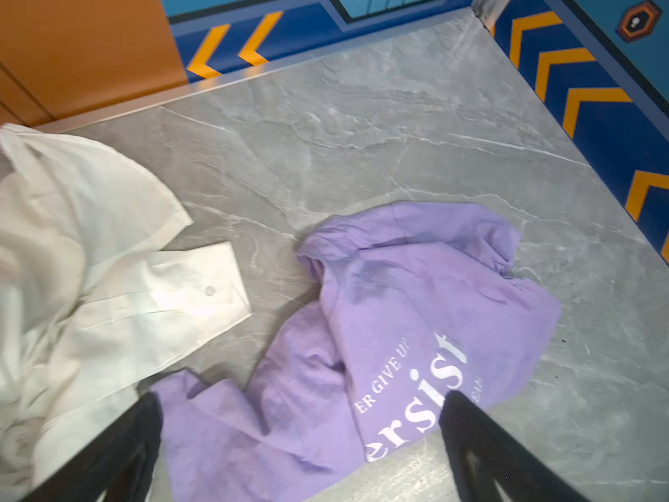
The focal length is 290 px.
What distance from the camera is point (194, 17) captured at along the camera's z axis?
0.368 metres

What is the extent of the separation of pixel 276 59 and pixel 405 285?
1.370ft

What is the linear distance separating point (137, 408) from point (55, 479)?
0.072 ft

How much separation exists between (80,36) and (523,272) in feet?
2.114

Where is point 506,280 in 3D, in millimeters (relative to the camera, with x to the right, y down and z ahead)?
(206, 33, 371)

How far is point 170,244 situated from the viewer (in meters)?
0.345

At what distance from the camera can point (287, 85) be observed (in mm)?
449

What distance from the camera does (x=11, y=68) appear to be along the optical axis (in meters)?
0.309

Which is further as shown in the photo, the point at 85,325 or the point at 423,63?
the point at 423,63

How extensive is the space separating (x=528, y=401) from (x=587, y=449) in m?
0.076

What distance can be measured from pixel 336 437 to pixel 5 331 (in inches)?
12.29

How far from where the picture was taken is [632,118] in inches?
19.52

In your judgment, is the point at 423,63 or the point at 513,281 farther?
the point at 423,63

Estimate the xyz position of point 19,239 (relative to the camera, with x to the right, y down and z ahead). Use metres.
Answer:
(-0.343, -0.012, 0.278)

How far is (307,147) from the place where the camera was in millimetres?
422

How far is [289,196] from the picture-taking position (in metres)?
0.395

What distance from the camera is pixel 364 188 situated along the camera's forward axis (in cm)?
41.9

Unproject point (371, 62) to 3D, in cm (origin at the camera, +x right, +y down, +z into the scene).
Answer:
(6.1, -30.2, 49.3)

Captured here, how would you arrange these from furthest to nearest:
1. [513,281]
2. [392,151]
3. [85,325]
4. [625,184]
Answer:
[625,184] → [392,151] → [513,281] → [85,325]

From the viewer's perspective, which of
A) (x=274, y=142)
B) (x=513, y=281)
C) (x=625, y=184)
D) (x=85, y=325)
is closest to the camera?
(x=85, y=325)

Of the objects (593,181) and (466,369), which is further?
(593,181)

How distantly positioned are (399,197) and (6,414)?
1.543 feet

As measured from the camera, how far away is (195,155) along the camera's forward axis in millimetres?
387
